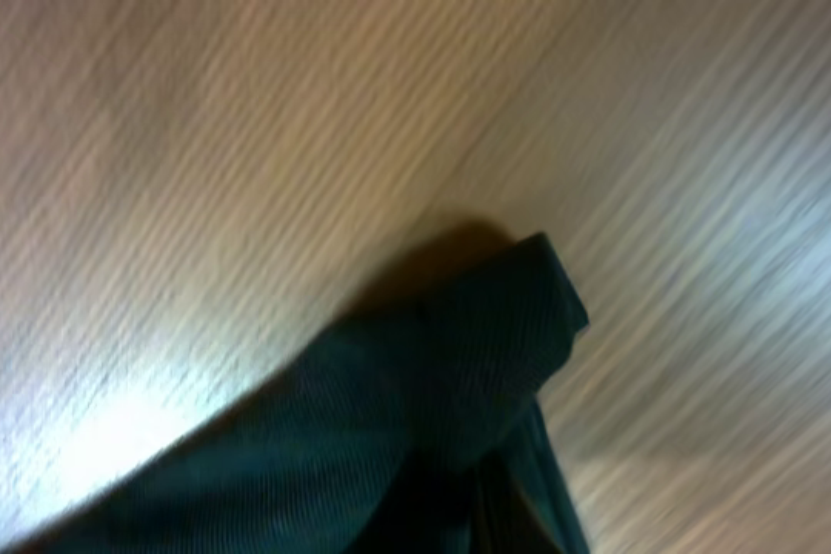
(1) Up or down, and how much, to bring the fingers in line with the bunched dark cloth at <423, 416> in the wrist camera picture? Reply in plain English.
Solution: The TCP, moving up or down in the tool frame to center on the bunched dark cloth at <423, 416>, needs to go 0.7 cm up.
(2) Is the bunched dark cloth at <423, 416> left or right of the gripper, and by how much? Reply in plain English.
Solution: The left/right displacement of the bunched dark cloth at <423, 416> relative to the tool tip is 0.5 cm left.
